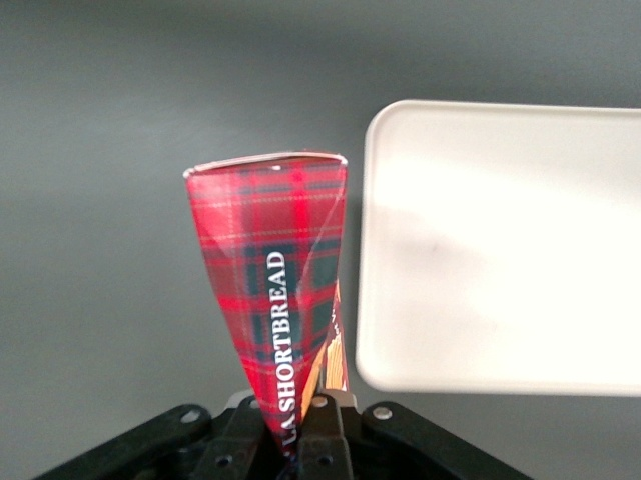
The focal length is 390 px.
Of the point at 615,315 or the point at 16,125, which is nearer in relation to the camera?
the point at 16,125

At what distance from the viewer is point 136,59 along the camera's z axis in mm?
335

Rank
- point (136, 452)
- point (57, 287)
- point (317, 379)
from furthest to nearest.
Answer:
point (57, 287)
point (317, 379)
point (136, 452)

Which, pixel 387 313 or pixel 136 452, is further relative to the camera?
pixel 387 313

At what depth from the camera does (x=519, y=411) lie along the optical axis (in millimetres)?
386

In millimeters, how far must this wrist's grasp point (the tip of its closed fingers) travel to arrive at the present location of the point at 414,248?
223

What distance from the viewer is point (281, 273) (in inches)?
4.16

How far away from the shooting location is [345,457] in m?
0.09

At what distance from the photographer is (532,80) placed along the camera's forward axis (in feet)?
1.11

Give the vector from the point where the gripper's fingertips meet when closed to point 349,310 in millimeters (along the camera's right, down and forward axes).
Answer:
(36, 10, 205)

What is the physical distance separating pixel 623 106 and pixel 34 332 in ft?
1.91

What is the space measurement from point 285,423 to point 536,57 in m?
0.37

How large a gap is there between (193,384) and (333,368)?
24.9 centimetres

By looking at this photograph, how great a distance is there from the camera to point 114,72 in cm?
33.6

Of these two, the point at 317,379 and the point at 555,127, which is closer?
the point at 317,379

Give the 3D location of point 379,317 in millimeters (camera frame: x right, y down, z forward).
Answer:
(53, 68, 368)

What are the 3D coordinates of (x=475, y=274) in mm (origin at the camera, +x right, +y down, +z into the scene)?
(142, 27, 363)

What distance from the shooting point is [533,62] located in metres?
0.34

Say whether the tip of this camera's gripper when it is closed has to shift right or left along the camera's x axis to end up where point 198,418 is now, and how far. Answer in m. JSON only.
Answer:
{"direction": "left", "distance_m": 0.022}

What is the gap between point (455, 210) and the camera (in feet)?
1.16

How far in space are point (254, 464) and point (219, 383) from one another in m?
0.32

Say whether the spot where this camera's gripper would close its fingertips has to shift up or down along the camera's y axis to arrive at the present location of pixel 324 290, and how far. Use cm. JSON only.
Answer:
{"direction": "up", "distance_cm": 3.9}

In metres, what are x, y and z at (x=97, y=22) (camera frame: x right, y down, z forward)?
(-0.193, -0.191, 0.330)

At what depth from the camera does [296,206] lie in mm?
103

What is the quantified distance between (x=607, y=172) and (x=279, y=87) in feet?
1.00

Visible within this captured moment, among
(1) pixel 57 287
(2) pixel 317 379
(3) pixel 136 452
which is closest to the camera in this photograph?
(3) pixel 136 452

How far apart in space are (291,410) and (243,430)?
0.053 feet
